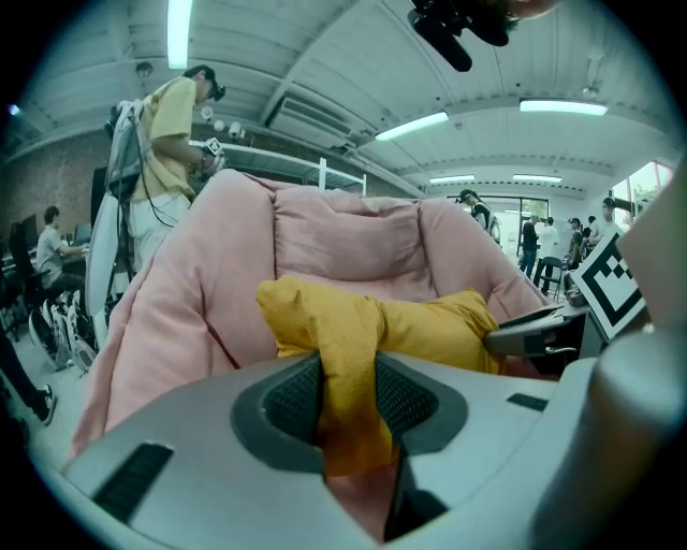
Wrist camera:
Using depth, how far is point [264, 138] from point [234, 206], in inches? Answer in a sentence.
My estimate is 120.9in.
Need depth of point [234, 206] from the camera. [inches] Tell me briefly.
About 8.3in.
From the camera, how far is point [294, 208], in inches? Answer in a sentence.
The camera is 11.4in from point [294, 208].
